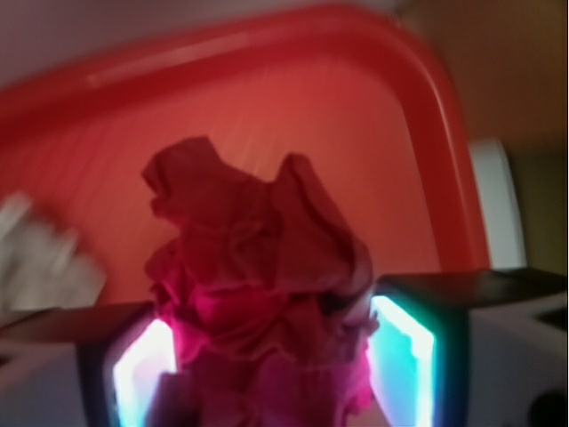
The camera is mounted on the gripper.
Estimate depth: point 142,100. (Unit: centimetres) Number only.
12.9

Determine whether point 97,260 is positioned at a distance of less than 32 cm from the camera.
yep

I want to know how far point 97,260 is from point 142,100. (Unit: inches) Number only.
3.0

